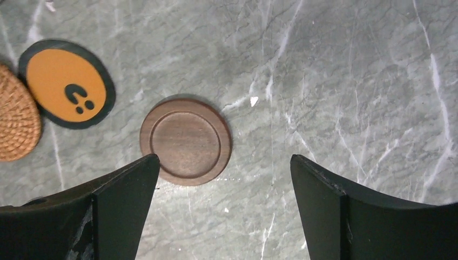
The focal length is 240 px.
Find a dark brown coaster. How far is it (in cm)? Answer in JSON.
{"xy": [185, 134], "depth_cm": 22.7}
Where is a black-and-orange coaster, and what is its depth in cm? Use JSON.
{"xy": [64, 74], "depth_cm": 21.6}
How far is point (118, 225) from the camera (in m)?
0.098
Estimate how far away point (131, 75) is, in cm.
21.5
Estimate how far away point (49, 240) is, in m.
0.062
